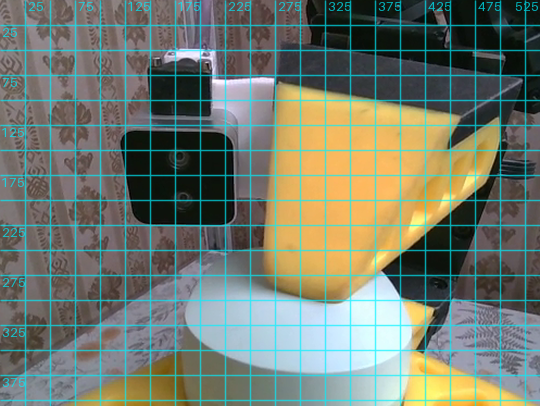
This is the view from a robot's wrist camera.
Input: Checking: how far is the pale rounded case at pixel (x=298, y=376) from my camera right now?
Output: around 5.5 cm
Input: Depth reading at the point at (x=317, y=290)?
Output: around 6.8 cm
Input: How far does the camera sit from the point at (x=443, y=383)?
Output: around 6.9 cm
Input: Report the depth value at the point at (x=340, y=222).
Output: around 6.8 cm
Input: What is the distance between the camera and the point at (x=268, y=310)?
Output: around 6.5 cm
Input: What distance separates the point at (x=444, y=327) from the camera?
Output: around 58.1 cm
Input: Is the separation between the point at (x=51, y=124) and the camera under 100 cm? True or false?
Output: true
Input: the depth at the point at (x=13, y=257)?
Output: around 55.6 cm
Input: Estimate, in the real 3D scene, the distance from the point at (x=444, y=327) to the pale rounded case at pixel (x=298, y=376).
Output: around 59.9 cm
